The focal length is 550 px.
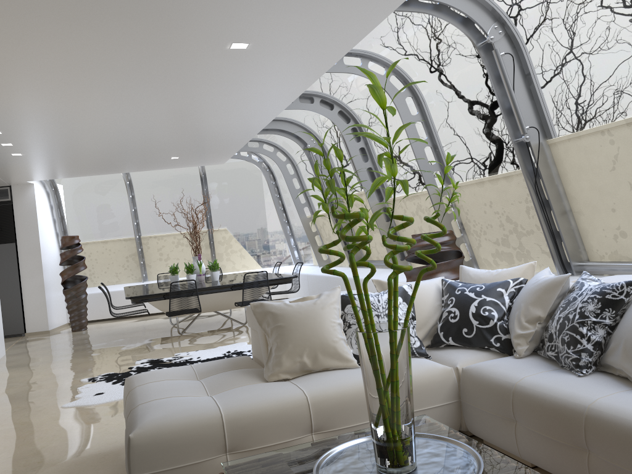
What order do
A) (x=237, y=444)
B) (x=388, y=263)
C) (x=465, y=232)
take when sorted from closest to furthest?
(x=388, y=263) < (x=237, y=444) < (x=465, y=232)

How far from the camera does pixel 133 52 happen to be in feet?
14.2

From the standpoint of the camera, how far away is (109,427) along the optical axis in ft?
13.9

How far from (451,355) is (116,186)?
9.78 metres

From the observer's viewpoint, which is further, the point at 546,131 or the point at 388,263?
the point at 546,131

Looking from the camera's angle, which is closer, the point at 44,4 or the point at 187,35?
the point at 44,4

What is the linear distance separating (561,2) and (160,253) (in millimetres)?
9768

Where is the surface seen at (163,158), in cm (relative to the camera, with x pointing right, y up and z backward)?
(-260, 133, -930)

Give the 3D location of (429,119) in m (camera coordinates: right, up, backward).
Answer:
(1.27, 1.32, -6.14)

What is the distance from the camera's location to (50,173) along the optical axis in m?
9.55

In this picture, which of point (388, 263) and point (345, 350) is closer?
point (388, 263)

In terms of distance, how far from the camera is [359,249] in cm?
199

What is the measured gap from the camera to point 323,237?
10476 mm

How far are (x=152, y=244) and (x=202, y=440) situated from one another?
32.1 feet

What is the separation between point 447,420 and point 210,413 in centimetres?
136

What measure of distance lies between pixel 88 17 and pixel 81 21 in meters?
0.08

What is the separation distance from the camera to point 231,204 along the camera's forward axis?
12018 mm

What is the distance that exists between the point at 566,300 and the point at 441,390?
0.86 metres

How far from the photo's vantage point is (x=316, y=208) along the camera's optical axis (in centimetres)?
1040

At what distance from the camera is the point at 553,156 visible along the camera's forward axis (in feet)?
15.3

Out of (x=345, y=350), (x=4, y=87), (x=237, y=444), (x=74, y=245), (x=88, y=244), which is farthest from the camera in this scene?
(x=88, y=244)

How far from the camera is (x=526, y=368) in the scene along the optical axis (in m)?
2.92

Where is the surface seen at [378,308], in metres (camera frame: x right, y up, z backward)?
(0.40, -0.46, -3.52)
